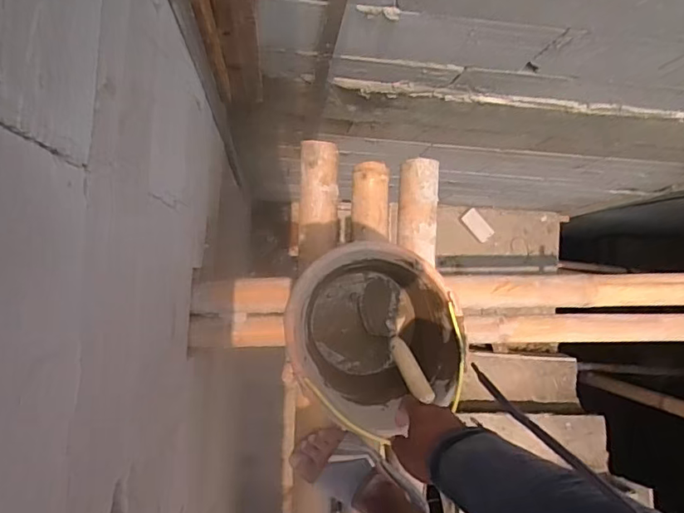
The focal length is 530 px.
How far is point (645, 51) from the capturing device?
3.390ft

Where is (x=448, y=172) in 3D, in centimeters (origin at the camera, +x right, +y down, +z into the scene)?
(45.7, -36.1, 227.9)

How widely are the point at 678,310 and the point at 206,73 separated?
1.21 meters

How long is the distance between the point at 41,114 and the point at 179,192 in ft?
1.64

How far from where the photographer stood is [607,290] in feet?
4.12

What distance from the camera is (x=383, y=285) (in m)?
1.05

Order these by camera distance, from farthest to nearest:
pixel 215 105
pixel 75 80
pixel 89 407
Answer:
pixel 215 105 → pixel 89 407 → pixel 75 80

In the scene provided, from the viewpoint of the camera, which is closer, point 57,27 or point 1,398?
point 1,398

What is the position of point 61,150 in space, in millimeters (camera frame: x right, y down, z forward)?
(-209, -79, 396)

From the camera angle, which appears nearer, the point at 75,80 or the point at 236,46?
the point at 75,80

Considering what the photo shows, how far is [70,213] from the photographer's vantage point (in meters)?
0.42

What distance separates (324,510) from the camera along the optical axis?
42.97 inches

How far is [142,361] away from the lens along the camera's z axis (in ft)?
2.26

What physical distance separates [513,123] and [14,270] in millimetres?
1426

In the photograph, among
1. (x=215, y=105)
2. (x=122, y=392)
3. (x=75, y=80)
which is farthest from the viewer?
(x=215, y=105)

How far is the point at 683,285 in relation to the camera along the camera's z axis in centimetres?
129.9

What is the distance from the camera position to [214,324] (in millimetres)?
1170

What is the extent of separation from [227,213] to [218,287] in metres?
1.35

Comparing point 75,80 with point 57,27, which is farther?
point 75,80

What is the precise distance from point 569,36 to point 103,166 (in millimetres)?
879

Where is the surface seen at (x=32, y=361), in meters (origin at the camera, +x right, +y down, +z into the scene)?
(-0.214, 0.073, 0.368)

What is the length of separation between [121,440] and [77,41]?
435mm

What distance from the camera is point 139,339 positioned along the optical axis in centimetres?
66.7
